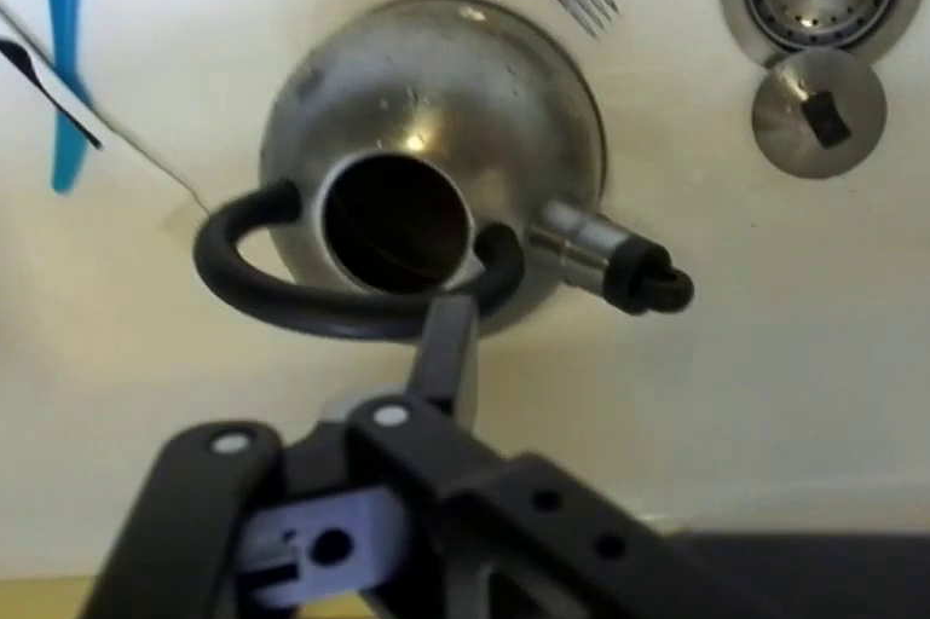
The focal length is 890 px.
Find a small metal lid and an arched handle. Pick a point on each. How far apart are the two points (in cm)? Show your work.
Small metal lid: pixel (820, 102), depth ≈ 47.7 cm
Arched handle: pixel (310, 311), depth ≈ 33.5 cm
Gap across the image ≈ 25.7 cm
Depth gap = 47.7 − 33.5 = 14.2 cm
Distance = √(gap across the image² + depth gap²) = √(25.7² + 14.2²) = 29.4 cm
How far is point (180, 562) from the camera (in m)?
0.09
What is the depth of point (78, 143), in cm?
56.6
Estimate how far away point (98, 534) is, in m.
0.49
